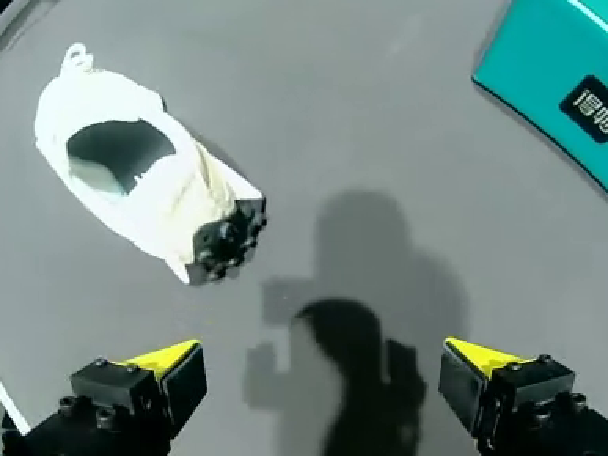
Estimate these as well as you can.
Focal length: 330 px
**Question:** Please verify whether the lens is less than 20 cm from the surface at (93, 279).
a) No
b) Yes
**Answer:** a) No

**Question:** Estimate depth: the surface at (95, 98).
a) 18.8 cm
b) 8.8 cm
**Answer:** a) 18.8 cm

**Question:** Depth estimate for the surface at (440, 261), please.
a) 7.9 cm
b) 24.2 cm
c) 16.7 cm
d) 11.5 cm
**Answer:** b) 24.2 cm

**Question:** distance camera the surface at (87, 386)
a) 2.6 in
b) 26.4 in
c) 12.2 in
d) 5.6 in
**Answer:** a) 2.6 in

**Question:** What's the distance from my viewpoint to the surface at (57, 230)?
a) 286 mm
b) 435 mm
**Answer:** a) 286 mm

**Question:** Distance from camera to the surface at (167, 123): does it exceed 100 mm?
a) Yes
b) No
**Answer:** a) Yes

